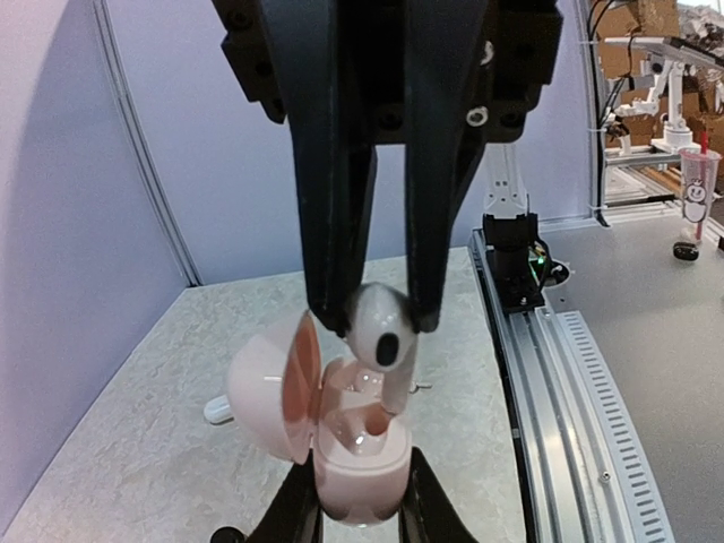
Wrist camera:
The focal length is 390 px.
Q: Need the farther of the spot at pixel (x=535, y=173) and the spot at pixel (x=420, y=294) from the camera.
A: I'd go with the spot at pixel (x=535, y=173).
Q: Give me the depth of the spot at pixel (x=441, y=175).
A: I'd say 6.3 centimeters.
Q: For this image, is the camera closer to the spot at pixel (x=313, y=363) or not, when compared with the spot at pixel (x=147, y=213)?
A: yes
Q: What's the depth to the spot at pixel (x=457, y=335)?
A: Roughly 54.9 centimeters.
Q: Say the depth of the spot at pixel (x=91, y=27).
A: Roughly 64.4 centimeters.
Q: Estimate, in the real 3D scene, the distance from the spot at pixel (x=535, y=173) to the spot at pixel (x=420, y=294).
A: Close to 80.3 centimeters.
